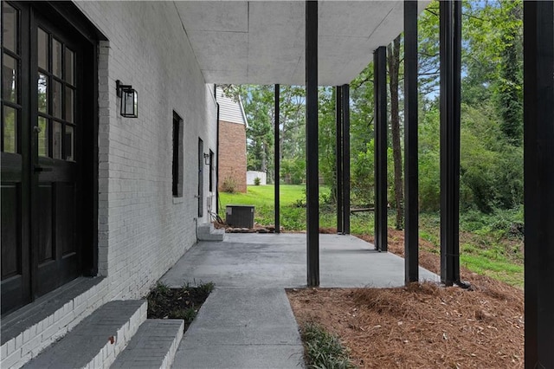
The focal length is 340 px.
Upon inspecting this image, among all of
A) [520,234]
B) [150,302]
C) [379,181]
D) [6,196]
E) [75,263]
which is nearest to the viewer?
[6,196]

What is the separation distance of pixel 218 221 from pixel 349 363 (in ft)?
27.2

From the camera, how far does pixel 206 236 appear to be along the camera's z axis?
7562 mm

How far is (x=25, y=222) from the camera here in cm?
190

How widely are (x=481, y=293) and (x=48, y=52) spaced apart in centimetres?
454

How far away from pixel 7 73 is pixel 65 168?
753 mm

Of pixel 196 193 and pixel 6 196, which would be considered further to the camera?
pixel 196 193

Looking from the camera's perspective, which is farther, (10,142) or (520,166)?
(520,166)

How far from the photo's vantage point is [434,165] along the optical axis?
1248cm

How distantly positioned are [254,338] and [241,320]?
0.36 m

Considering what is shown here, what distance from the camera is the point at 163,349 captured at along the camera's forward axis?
84.0 inches

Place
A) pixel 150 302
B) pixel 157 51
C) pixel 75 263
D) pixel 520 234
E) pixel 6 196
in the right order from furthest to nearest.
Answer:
pixel 520 234 > pixel 157 51 > pixel 150 302 > pixel 75 263 > pixel 6 196

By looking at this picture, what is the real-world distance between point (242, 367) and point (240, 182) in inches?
598

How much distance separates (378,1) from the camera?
190 inches

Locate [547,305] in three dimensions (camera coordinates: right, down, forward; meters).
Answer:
(1.37, 0.61, 1.73)

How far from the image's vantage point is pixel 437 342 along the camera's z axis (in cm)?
264

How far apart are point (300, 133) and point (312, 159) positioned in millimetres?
20067

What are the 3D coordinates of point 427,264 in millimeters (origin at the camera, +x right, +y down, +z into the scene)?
(2597, 1385, 5910)

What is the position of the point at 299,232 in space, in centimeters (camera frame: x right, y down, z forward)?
(63, 136, 968)

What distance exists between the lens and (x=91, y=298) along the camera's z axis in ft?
7.68

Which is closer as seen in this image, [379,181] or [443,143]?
[443,143]

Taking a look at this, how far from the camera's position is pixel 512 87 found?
10695 millimetres

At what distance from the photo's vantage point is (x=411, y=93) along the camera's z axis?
4191 millimetres
